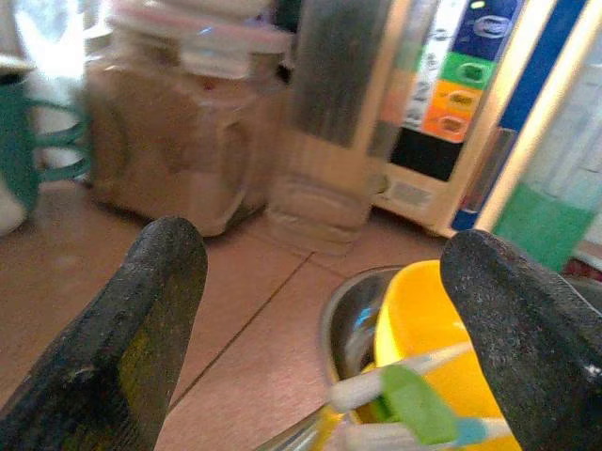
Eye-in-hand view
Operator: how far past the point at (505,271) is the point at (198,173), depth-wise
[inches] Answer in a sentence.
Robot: The distance from the camera to the point at (198,173) minus the distance to the point at (505,271) comes out to 6 in.
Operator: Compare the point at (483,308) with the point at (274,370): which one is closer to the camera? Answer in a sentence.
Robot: Out of the point at (483,308) and the point at (274,370), closest to the camera is the point at (483,308).
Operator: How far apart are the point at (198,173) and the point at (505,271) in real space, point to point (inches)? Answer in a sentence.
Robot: The point at (198,173) and the point at (505,271) sit about 8 in from each other.
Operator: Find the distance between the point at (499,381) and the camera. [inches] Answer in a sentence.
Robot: The image puts the point at (499,381) at a depth of 3 in.
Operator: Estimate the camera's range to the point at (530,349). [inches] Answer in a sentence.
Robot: The point at (530,349) lies at roughly 3 in from the camera.
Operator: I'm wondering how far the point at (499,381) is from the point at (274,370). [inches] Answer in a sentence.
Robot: The point at (499,381) lies at a distance from the point at (274,370) of about 5 in.
